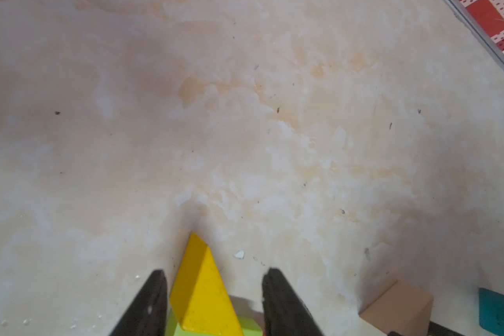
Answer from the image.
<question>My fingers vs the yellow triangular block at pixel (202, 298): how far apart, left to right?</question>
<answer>left: 0.6 centimeters</answer>
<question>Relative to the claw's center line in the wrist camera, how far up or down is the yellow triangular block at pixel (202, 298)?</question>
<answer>down: 4.9 centimeters</answer>
